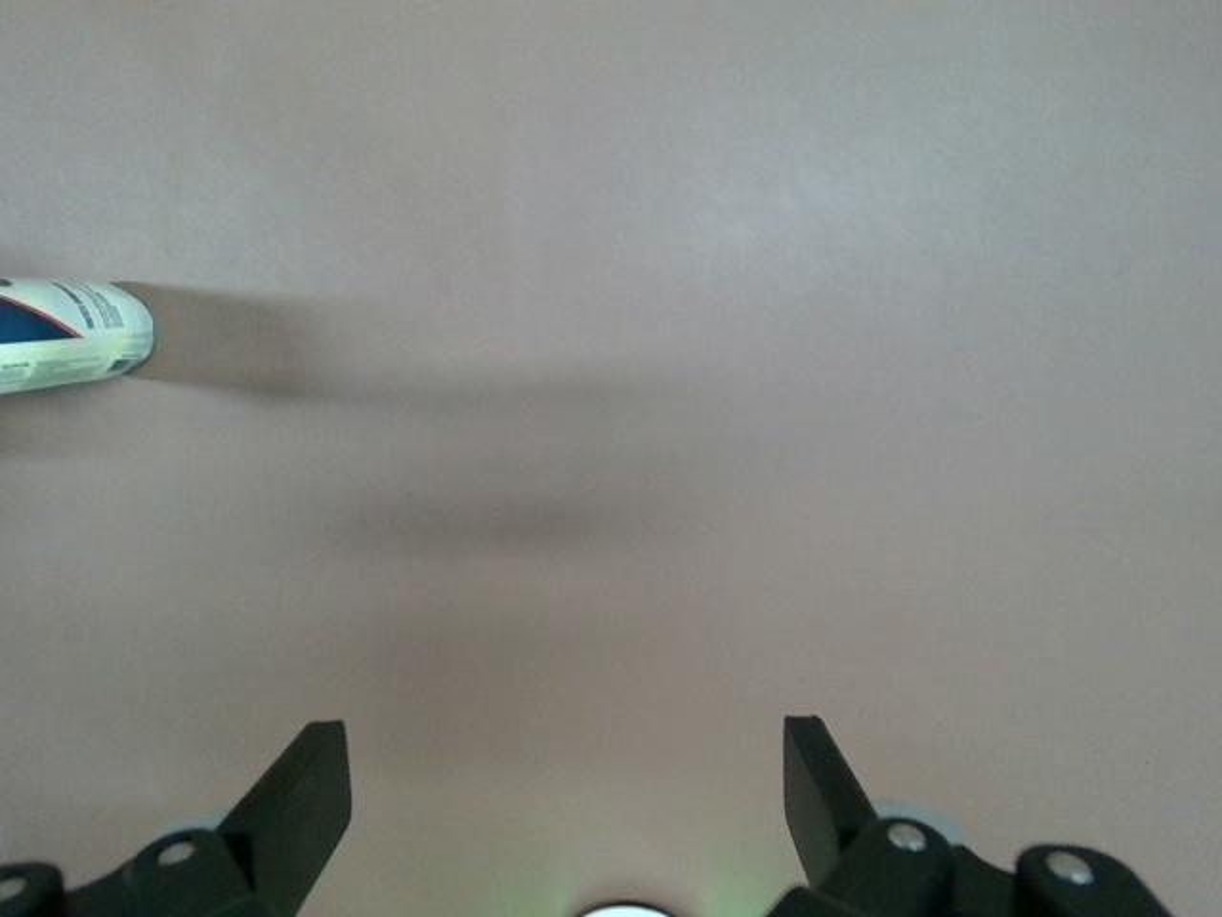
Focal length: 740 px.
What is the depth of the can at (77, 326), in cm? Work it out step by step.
Actual size: about 6.9 cm
Edge pixels: (77, 283), (77, 381)
Size in pixels = 381 - 283 = 98 px
Depth = focal length * actual size / size in pixels = 740 * 6.9 / 98 = 52.1 cm
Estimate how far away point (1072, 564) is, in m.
0.567
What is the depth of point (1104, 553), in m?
0.563
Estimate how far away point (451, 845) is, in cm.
67.5
